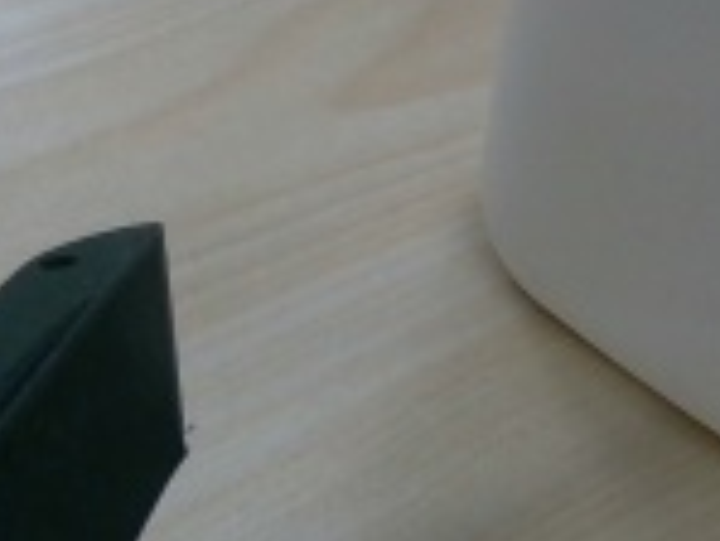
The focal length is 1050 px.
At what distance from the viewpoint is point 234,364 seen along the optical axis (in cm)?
15.8

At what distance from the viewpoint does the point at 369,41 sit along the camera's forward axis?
0.198 metres

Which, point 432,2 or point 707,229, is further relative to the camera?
point 432,2

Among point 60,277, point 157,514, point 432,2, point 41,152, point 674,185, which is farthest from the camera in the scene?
point 432,2

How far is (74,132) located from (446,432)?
8.0cm

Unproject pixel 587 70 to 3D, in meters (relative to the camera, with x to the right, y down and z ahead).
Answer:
(0.027, -0.023, 0.119)

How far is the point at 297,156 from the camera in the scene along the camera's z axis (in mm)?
181

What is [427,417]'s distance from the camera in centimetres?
15.5

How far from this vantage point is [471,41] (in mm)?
200

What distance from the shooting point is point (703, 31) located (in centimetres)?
10.0

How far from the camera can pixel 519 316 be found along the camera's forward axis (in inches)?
6.52

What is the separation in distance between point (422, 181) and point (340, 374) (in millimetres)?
40

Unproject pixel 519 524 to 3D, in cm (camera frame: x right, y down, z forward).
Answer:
(2.3, 3.5, 14.7)

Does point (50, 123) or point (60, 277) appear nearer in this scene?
point (60, 277)

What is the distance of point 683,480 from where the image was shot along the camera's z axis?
15.2 centimetres

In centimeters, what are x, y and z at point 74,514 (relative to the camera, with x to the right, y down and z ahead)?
(-2.0, 1.7, 7.8)

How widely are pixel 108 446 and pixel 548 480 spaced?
84 millimetres

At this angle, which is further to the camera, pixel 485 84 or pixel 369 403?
pixel 485 84

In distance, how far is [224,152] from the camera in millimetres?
180

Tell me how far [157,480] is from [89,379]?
0.016 m

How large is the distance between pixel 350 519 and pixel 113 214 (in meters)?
0.062

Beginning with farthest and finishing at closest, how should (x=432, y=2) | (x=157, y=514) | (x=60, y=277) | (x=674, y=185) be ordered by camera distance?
(x=432, y=2) > (x=157, y=514) > (x=674, y=185) > (x=60, y=277)
